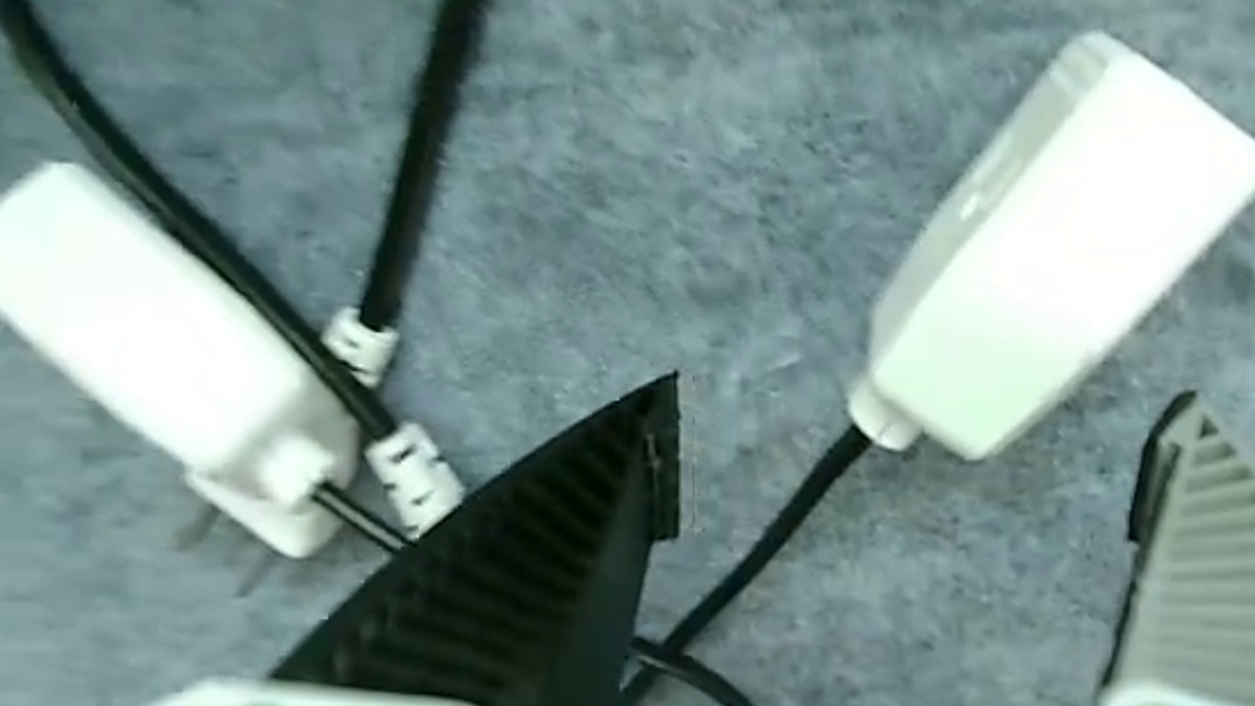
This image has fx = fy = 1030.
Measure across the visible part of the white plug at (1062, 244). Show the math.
True size ~ 5.5 cm
Endpoints: (906, 445), (1186, 86)
Size in the image = sqrt((1186 - 906)**2 + (445 - 86)**2) = 455 px
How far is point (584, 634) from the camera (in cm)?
9.4
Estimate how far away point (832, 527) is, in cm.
15.3
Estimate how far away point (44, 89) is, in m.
0.153
